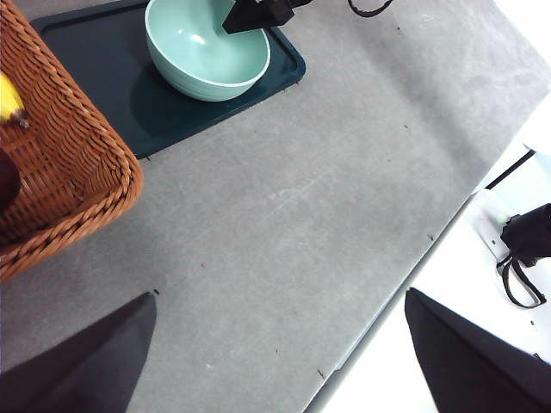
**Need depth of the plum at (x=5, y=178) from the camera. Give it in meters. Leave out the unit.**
0.251

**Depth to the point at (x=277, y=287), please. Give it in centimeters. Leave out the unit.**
36.0

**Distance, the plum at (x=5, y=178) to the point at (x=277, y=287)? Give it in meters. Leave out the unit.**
0.224

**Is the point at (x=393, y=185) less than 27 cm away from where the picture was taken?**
No

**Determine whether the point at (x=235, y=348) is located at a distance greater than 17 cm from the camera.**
Yes

